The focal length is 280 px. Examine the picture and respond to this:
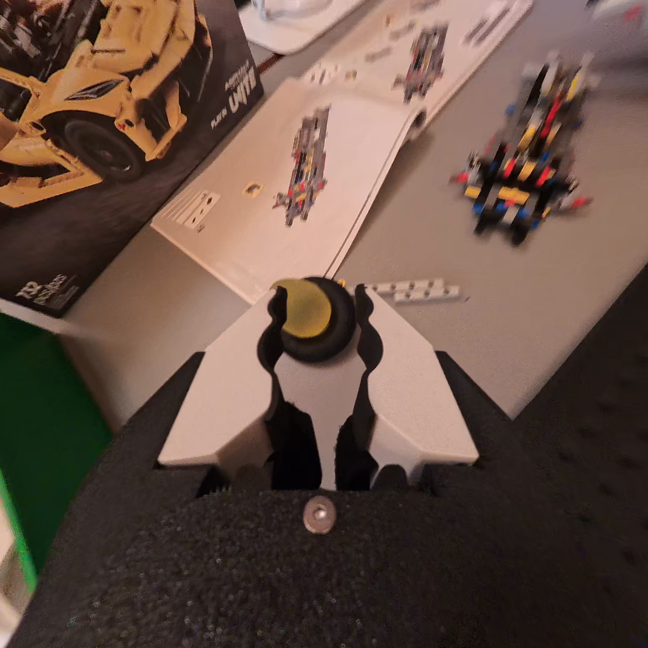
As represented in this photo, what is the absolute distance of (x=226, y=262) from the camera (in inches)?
11.33

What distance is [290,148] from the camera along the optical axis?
0.323 meters

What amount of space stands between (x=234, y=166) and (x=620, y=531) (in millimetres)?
449

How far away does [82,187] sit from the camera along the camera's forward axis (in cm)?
26.1

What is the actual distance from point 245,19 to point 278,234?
435 millimetres

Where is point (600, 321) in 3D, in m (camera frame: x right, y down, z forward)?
(0.209, -0.002, 0.209)

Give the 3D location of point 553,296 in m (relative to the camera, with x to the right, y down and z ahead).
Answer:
(0.187, -0.023, 0.226)

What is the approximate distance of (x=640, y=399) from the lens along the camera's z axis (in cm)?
17.4

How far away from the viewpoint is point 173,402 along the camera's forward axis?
0.249 feet

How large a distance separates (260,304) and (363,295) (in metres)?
0.048

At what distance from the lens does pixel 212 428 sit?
0.069 metres

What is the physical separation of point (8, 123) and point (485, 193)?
0.392 metres

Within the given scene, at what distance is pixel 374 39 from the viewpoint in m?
0.376

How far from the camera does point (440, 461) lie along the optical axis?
2.47 inches

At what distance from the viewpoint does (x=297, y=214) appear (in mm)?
294

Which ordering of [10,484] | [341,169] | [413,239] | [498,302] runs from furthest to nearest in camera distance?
[341,169], [413,239], [498,302], [10,484]

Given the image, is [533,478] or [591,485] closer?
[533,478]

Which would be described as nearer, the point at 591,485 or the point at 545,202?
the point at 591,485

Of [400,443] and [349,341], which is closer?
[400,443]

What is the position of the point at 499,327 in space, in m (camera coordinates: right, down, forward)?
(0.142, 0.003, 0.224)

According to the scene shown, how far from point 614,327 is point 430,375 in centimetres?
20.7

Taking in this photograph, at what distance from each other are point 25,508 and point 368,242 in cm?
29.0

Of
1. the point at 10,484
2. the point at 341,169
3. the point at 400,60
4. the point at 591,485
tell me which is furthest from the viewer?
the point at 400,60
